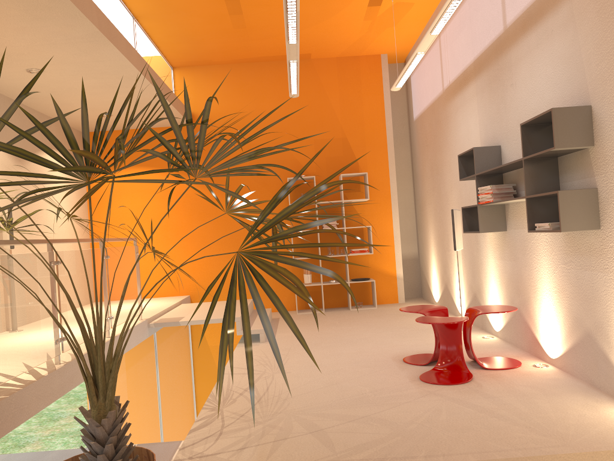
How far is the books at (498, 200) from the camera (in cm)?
465.4
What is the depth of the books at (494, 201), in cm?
465.0
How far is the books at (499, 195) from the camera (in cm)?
465.4
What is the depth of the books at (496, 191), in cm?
466.4
